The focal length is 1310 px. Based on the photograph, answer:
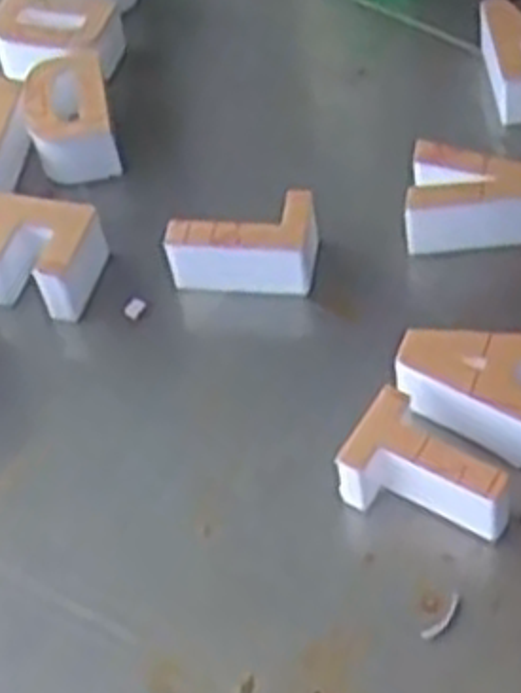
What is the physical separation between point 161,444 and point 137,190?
22.3 centimetres

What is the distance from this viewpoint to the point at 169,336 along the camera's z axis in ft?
2.673

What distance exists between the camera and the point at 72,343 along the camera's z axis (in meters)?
0.825

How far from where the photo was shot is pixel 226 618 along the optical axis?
68.0cm

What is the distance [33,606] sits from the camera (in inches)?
27.61

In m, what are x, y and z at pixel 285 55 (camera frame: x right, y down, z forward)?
(0.019, -0.237, 1.053)

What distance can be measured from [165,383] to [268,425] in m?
0.071

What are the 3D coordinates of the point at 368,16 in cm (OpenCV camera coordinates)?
(8.4, -25.9, 100.7)

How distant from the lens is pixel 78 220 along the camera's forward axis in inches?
32.07

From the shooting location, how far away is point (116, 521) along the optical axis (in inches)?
28.53

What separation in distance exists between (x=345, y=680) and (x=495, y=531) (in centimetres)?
10.9

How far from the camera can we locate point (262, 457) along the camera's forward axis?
74.7cm

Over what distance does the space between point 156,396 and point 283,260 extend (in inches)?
4.31

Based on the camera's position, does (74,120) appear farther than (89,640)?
Yes

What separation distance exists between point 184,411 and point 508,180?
0.241m

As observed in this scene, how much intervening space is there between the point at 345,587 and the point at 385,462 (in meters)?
0.067

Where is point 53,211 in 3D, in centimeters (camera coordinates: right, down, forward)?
(-12.7, -8.4, 82.0)

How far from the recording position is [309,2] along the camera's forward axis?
1025mm

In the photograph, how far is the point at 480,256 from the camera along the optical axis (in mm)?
801
